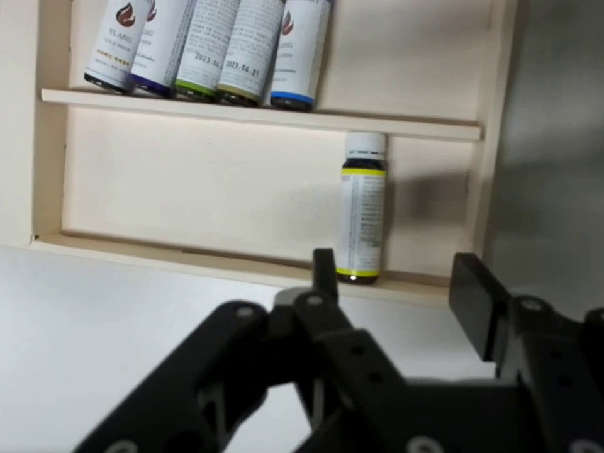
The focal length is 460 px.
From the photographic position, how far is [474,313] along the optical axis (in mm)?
147

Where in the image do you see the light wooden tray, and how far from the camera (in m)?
(159,255), 0.273 m

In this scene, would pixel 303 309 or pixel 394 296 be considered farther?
pixel 394 296

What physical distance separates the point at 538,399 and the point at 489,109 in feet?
0.587

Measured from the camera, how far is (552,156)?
0.245 m

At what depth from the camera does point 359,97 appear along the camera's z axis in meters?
0.259

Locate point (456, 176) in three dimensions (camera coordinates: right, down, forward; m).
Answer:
(0.085, -0.028, 0.254)

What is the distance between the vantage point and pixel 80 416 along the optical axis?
30.9 centimetres

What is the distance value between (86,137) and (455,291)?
23.8cm

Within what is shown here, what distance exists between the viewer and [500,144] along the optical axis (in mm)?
249

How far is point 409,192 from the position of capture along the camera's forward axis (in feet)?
0.848

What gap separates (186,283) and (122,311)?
0.048 m

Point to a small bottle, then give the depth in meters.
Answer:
(363, 221), 0.251 meters

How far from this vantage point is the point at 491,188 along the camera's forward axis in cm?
22.9

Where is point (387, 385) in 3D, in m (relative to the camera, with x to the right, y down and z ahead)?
(0.016, 0.030, 0.086)

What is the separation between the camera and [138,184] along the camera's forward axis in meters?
0.286

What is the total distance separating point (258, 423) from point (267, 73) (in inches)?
8.29

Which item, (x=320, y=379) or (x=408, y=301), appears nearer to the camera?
(x=320, y=379)

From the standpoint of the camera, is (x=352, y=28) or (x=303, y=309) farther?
(x=352, y=28)
